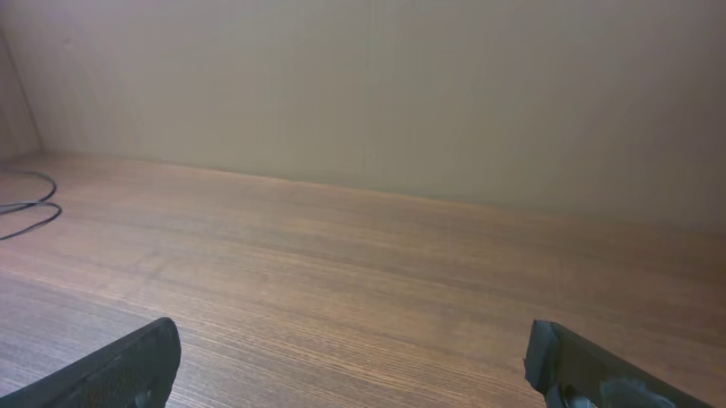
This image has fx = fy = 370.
closest between the spot at (x=286, y=356) and the spot at (x=402, y=112): The spot at (x=286, y=356)
depth at the spot at (x=83, y=297): 0.394 m
the spot at (x=693, y=317) or the spot at (x=508, y=87) nearer camera: The spot at (x=693, y=317)
the spot at (x=508, y=27) camera distance: 0.509 m
Euclidean distance the spot at (x=286, y=356) to the spot at (x=508, y=27): 0.503 m
range to the spot at (x=479, y=142): 0.585 m
